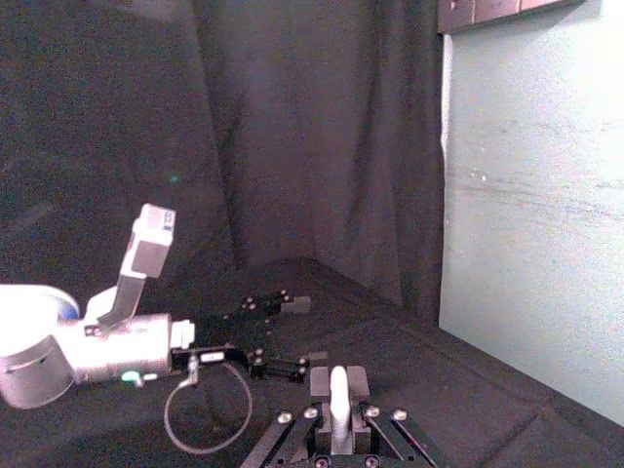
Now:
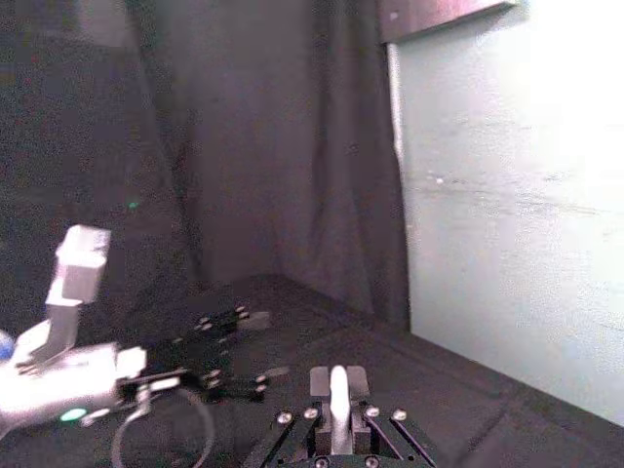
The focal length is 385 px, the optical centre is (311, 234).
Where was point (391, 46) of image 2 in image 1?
[446, 37]
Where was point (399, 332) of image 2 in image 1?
[431, 328]
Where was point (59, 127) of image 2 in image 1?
[117, 100]
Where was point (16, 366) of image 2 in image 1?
[84, 327]
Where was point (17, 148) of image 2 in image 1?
[78, 119]
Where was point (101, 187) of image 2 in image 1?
[152, 161]
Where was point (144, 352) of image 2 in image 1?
[194, 325]
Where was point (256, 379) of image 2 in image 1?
[297, 361]
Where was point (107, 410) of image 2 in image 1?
[157, 375]
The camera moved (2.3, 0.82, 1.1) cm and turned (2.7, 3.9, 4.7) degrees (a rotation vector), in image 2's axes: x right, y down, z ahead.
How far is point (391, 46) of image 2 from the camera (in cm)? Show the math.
In image 1: (446, 37)
Lens distortion: small
With the camera's turn undone = (446, 37) rotated by (-2.7, -3.9, -4.7) degrees = (400, 54)
Disparity in x = 400 - 391 = 9 px, too small to triangulate
Depth by eye ≈ 82.8 cm
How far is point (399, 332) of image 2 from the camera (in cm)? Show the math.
In image 1: (431, 328)
Lens distortion: small
With the camera's turn undone = (431, 328) rotated by (-2.7, -3.9, -4.7) degrees = (412, 336)
Disparity in x = 412 - 399 = 13 px
Pixels from centre = 412 - 311 = 101 px
Depth = (focal length × move right - pixels from centre × move ahead) / disparity = (385 × 2.3 - 101 × 1.1) / 13 = (885.5 - 111.1) / 13 = 774.4 / 13 = 59.6 cm
